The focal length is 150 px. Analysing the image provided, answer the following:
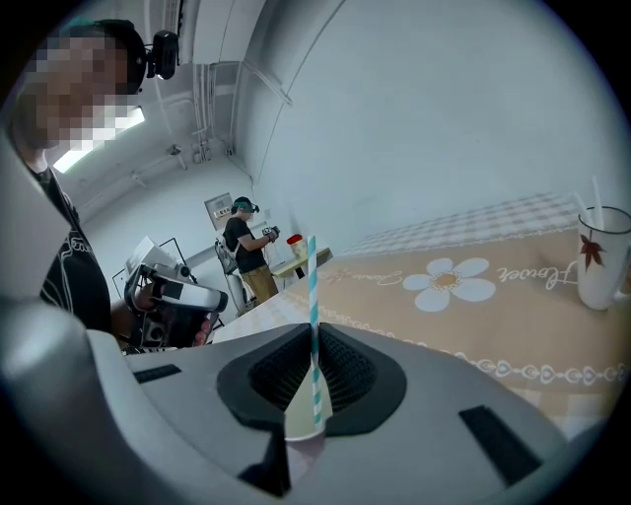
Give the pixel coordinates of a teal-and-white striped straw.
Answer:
(313, 325)

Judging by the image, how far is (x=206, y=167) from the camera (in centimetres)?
202.9

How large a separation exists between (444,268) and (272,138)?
1780 millimetres

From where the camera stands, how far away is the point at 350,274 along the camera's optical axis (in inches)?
19.11

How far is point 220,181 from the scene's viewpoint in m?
2.153

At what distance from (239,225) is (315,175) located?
2.722ft

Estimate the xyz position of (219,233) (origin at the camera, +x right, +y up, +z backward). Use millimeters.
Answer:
(-1557, 287, -2156)

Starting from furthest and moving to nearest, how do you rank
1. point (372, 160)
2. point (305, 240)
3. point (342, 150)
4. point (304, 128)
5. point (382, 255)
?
point (305, 240), point (304, 128), point (342, 150), point (372, 160), point (382, 255)

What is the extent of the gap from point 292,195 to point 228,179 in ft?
5.114

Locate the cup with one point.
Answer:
(303, 419)

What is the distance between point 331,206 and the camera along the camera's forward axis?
117.3 centimetres

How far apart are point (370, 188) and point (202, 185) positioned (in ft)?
8.568

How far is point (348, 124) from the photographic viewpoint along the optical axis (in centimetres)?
70.5

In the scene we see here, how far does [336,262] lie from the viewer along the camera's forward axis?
705 millimetres

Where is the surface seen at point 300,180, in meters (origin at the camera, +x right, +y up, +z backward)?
(-0.145, 0.665, -1.330)

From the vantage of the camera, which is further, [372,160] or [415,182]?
[372,160]

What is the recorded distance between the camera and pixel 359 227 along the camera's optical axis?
1.054 metres

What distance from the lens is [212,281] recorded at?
2109 mm

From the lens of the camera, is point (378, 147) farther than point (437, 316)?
Yes
